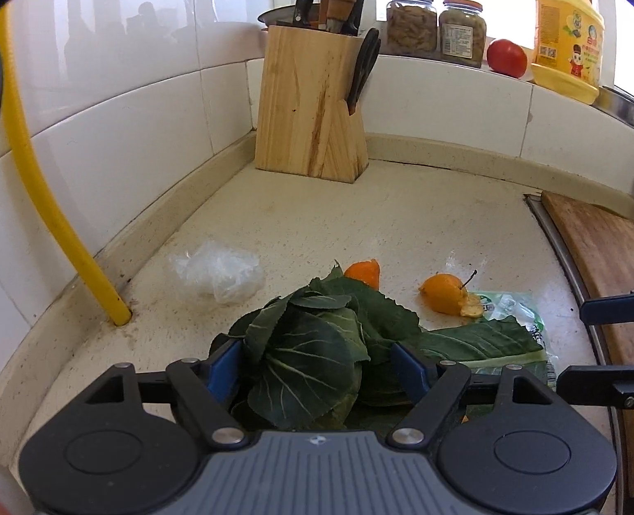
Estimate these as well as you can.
Comparing how far the spot at <249, 292> and the wooden knife block near <310, 103> are from the camera, the farther is the wooden knife block near <310, 103>.
The tomato near <507, 58> and the beige counter near <417, 218> sit about three hundred twenty-three millimetres from each other.
Measured from the camera, the closer of the tomato near <507, 58> and the spot at <377, 295> is the spot at <377, 295>.
The distance from the camera to the spot at <538, 121> comes out to three hundred fifty-three millimetres.
The beige counter near <417, 218> appears at a camera distance of three hundred twenty-nine millimetres.
Depth-wise, of the spot at <258, 31> and the spot at <219, 210>, the nearer is the spot at <219, 210>.
